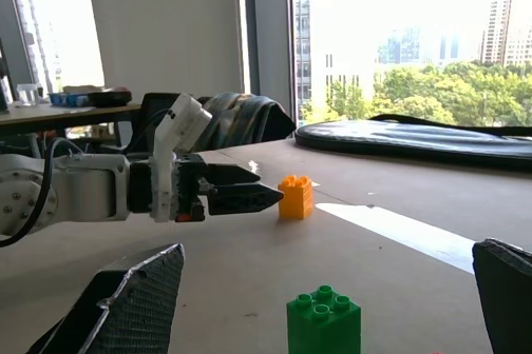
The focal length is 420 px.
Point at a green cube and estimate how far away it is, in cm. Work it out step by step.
Position in the image: (323, 319)
Opposite edges: (288, 333), (360, 333)
Apparent size = 360 - 288 = 72 px
True size ~ 4.1 cm
Depth = focal length * true size / apparent size = 420 * 4.1 / 72 = 23.9 cm
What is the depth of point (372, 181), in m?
0.579
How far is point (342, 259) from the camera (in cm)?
36.3
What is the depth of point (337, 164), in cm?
68.0
